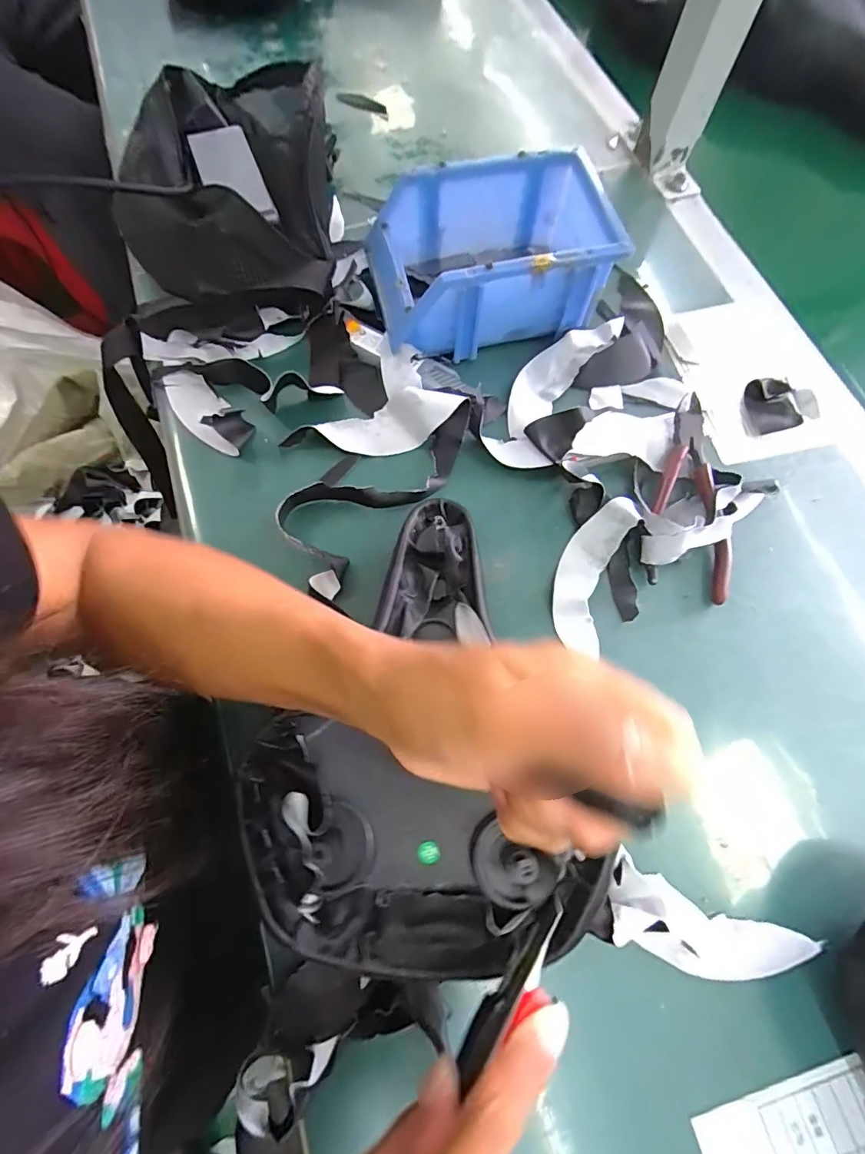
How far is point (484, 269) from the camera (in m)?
0.338
